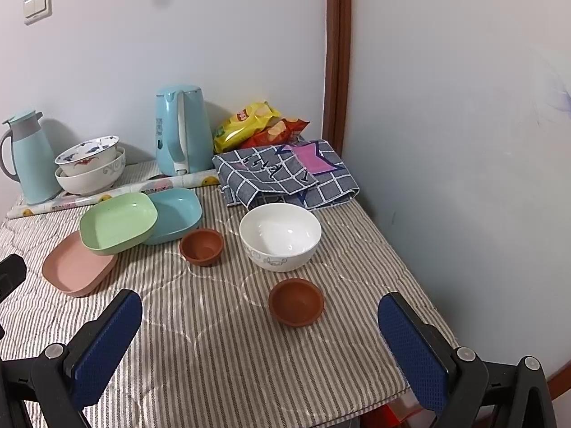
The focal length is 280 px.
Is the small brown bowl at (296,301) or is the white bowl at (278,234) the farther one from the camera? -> white bowl
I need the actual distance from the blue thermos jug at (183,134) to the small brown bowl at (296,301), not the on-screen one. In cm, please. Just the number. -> 42.1
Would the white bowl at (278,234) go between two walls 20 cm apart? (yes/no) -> yes
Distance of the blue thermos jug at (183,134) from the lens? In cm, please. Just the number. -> 57.6
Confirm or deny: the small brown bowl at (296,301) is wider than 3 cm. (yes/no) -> yes
